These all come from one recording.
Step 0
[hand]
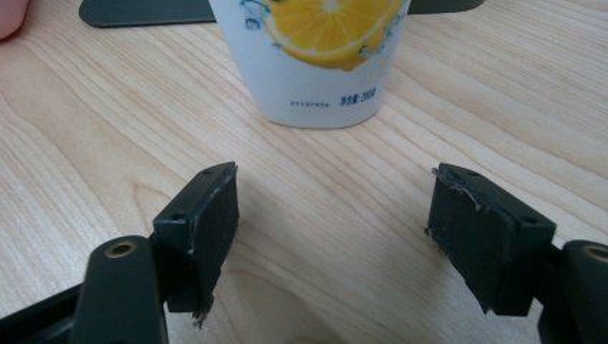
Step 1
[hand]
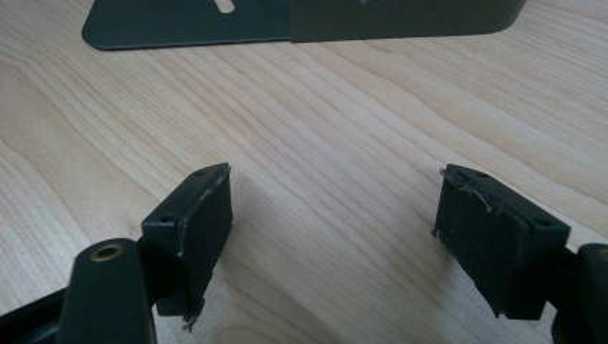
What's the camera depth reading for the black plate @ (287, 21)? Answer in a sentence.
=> Its depth is about 154 mm.
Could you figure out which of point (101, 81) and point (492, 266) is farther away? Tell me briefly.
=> Point (101, 81).
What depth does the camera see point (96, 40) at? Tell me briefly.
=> Somewhere near 149 mm.
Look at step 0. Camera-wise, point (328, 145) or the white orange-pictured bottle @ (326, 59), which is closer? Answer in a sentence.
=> That's the white orange-pictured bottle @ (326, 59).
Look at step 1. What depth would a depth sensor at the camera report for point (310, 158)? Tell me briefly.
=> Depth: 117 mm.
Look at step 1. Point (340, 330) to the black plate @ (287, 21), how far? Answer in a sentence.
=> I get 137 mm.
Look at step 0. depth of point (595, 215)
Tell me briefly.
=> 106 mm from the camera.
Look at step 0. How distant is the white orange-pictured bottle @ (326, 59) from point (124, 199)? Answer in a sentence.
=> The distance is about 85 mm.
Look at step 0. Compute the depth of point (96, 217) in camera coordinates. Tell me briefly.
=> 107 mm from the camera.
